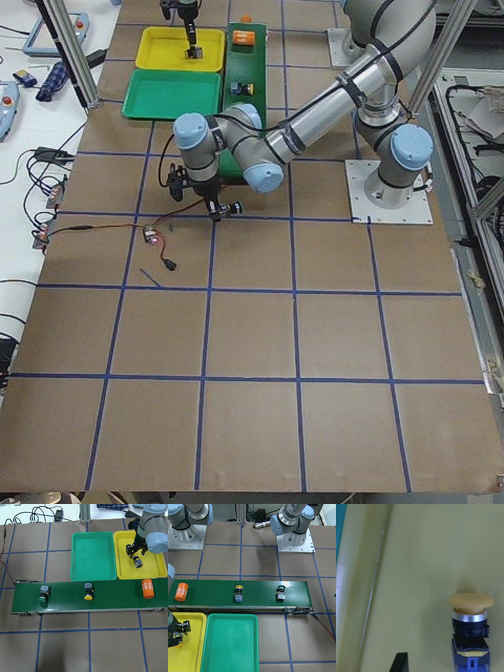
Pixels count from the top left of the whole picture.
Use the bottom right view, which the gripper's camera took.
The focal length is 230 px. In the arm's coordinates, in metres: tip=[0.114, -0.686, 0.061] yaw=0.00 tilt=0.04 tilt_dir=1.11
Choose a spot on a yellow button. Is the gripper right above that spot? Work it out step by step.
Yellow button: pixel (468, 643)
Spot straight below the gripper: (455, 652)
Gap right in the image ~ 0.011 m
Gap up in the image ~ 0.007 m
Image right, in the arm's axes = (cos(yaw), sin(yaw)) = (cos(0.00), sin(0.00)) = (1.000, 0.000)
Image up, in the arm's axes = (-sin(yaw), cos(yaw)) = (0.000, 1.000)
Move = gap right * image right + gap up * image up = 0.011 * (1.000, 0.000) + 0.007 * (0.000, 1.000) = (0.011, 0.007) m
Goal = tip + move = (0.114, -0.686) + (0.011, 0.007) = (0.125, -0.679) m
Length of the move = sqrt(0.011**2 + 0.007**2) = 0.013 m
Lined up (within 0.02 m)? 0.013 < 0.02, so yes
